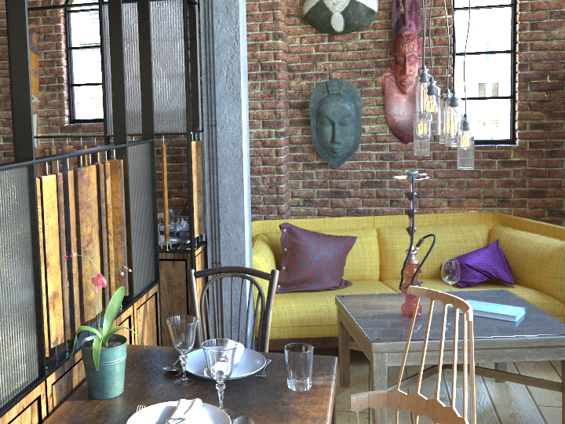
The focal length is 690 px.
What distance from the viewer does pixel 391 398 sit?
225cm

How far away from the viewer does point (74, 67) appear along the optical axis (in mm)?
5324

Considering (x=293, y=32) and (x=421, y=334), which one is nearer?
(x=421, y=334)

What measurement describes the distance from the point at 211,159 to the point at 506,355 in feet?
5.46

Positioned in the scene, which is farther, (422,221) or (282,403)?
(422,221)

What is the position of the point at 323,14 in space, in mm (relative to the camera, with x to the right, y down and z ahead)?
(282, -1370, 4809)

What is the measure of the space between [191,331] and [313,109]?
3.13 m

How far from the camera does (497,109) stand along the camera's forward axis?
197 inches

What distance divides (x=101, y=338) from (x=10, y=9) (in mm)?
960

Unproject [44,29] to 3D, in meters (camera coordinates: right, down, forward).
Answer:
(-1.87, -1.43, 5.18)

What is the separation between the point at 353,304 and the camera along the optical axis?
370 cm

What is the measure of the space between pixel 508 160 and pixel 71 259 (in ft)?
11.9

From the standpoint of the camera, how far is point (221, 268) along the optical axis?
2.76m

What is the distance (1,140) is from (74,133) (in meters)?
0.65

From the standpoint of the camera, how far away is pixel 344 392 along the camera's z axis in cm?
386

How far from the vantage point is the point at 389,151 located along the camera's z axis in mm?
5020

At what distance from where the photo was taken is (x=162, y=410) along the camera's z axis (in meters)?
1.89

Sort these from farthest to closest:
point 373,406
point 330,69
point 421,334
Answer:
1. point 330,69
2. point 421,334
3. point 373,406

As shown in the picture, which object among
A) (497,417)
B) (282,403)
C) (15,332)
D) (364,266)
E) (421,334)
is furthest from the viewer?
(364,266)

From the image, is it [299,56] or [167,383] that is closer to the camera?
[167,383]

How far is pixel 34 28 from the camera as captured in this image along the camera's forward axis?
5.19 m

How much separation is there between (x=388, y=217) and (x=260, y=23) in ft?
5.22

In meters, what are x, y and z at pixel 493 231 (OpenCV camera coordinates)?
(1.38, 0.12, 4.84)
